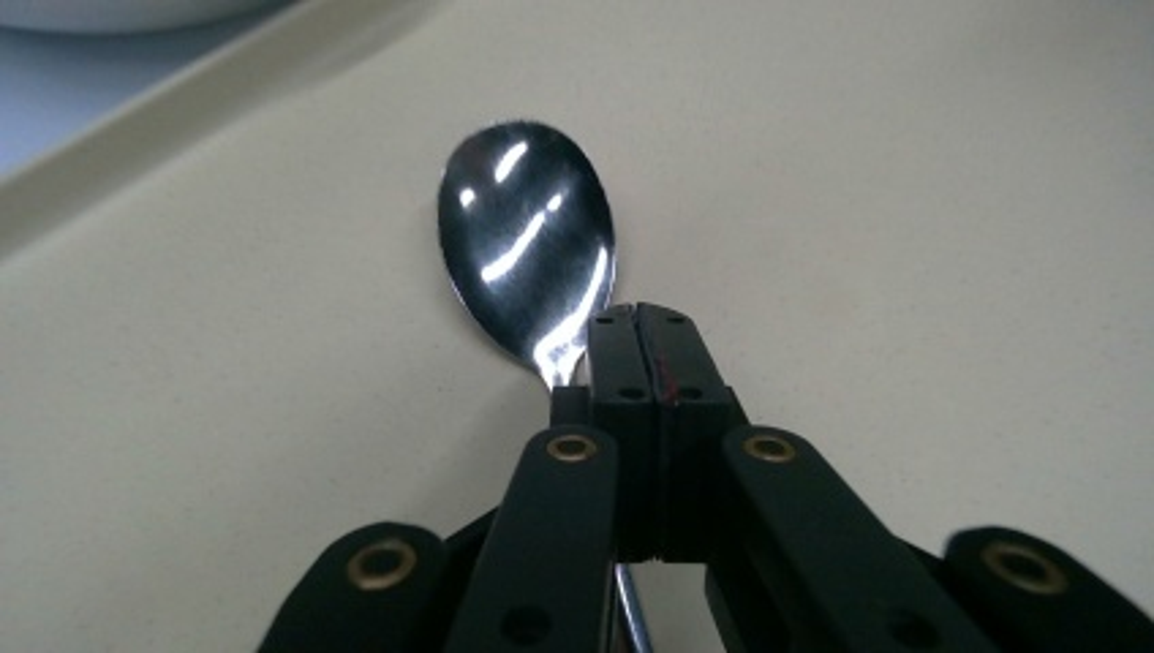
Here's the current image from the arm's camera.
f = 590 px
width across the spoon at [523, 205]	1.2 inches
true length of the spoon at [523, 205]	1.8 inches
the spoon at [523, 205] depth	4.3 inches
